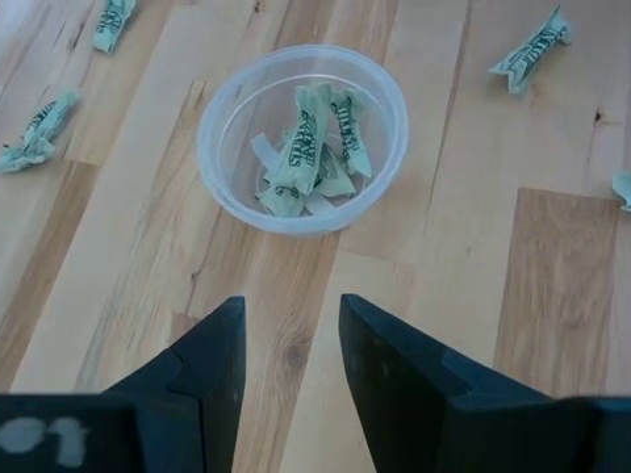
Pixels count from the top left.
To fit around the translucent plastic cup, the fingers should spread 11 cm.
